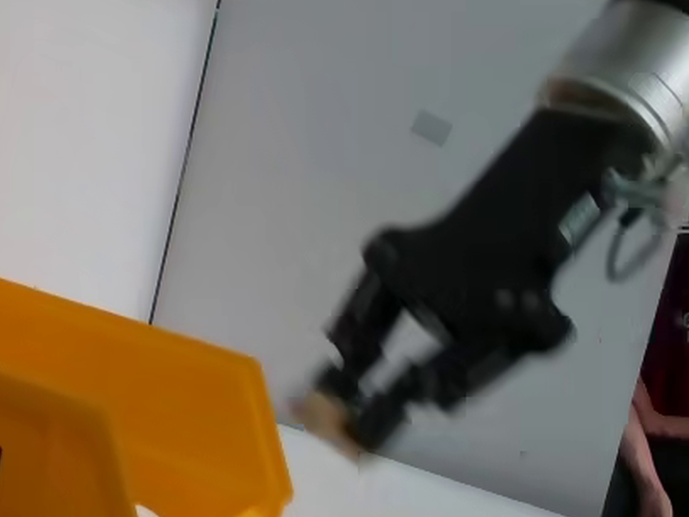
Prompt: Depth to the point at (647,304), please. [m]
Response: 0.752m

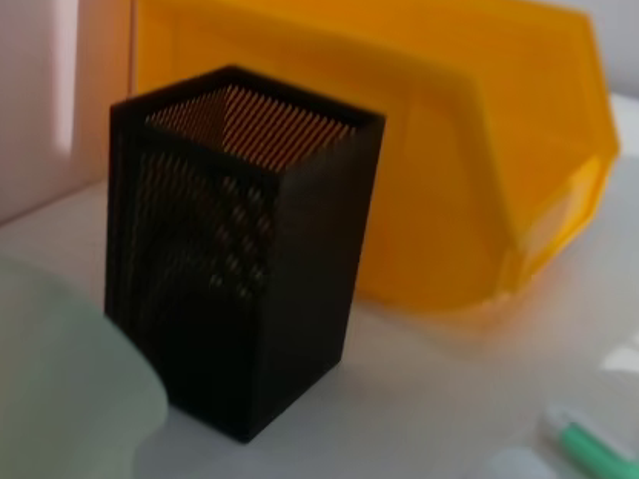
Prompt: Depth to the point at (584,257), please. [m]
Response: 0.502m

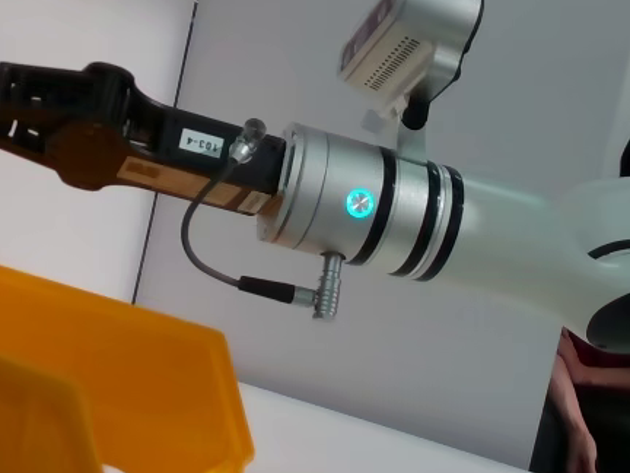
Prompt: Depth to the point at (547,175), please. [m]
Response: 0.744m

